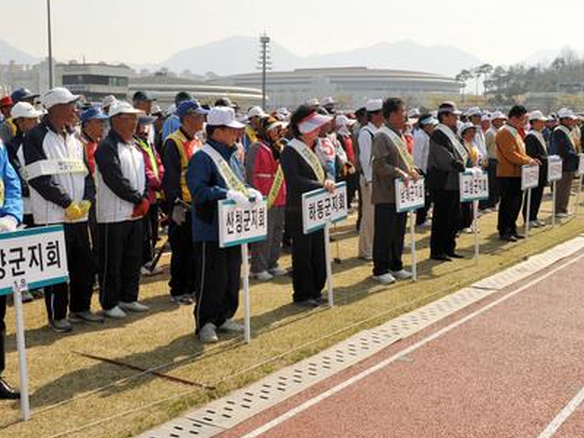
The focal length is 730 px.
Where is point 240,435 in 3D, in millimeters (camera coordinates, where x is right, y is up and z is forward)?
(-349, -1465, 5011)

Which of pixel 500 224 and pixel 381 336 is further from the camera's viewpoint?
pixel 500 224

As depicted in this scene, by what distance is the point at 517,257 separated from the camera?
1127cm

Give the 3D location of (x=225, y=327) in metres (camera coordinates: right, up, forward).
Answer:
(-0.66, -1.09, 7.39)

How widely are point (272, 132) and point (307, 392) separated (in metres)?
5.21

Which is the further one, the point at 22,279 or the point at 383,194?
the point at 383,194

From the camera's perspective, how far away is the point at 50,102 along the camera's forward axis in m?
7.10

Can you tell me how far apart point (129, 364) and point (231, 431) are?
5.53ft

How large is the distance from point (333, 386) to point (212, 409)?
104 cm

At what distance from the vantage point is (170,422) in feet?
17.1

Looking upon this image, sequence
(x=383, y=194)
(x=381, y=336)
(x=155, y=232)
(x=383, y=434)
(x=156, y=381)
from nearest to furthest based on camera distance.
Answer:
(x=383, y=434) → (x=156, y=381) → (x=381, y=336) → (x=383, y=194) → (x=155, y=232)

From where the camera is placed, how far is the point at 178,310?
8.31 metres

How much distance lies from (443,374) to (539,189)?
918cm

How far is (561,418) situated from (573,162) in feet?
37.1

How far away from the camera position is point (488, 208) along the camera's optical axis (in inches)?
672

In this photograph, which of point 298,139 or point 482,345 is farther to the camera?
point 298,139

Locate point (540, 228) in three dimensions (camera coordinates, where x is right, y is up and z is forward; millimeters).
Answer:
(4899, -187, 14291)

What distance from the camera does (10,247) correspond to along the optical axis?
514 cm

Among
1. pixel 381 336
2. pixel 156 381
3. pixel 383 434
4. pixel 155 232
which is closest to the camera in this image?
pixel 383 434

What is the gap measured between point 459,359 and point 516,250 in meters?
5.82

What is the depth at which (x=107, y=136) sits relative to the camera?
774 cm

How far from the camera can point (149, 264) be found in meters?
10.5

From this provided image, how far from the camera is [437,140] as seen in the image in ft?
36.5
